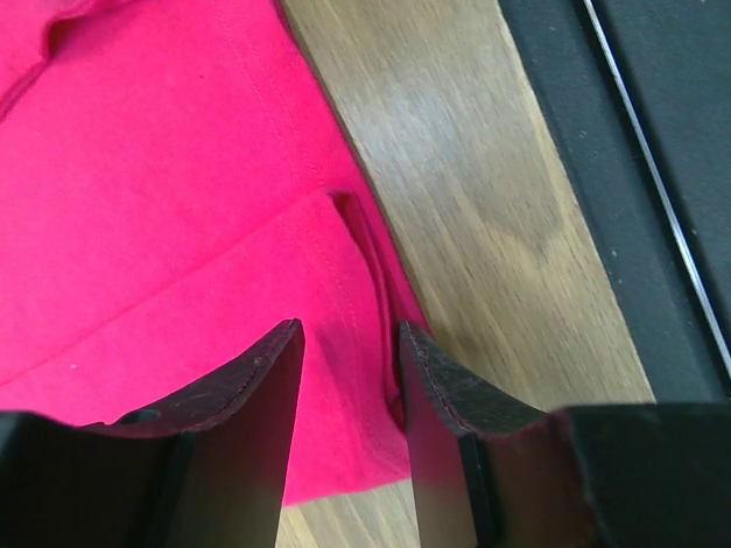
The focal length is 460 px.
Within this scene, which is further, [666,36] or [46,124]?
[46,124]

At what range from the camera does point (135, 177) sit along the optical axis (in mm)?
185

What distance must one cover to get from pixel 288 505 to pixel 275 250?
0.351 feet

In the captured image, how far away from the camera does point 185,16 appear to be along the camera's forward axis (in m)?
0.164

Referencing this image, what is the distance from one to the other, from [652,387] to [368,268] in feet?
0.308

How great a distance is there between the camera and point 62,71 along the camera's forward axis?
19.0cm

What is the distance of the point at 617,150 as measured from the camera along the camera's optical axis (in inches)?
5.04

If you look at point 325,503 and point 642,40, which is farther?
point 325,503

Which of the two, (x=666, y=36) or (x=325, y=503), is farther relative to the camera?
(x=325, y=503)

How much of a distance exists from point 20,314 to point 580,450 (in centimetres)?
26.7

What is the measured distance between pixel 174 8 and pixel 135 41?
0.071 feet

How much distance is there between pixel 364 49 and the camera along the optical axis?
0.478 feet

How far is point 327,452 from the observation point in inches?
6.77

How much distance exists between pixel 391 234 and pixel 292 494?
0.371ft

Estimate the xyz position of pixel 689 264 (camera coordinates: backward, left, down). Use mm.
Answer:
(-126, -91, -3)

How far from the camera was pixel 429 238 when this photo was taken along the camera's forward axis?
14.9cm

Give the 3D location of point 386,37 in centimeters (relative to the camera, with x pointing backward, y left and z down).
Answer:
(-14.3, -0.7, -7.4)

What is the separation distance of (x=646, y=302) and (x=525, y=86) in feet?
0.237

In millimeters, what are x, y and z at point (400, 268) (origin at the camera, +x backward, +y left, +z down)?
(-152, -12, -2)

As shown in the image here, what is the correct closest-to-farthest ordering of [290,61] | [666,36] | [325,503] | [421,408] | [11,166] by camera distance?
[421,408]
[666,36]
[290,61]
[325,503]
[11,166]

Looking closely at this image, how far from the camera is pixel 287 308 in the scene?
6.62 inches

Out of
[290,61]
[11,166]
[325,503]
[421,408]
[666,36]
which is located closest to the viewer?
[421,408]

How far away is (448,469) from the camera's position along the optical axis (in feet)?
0.192
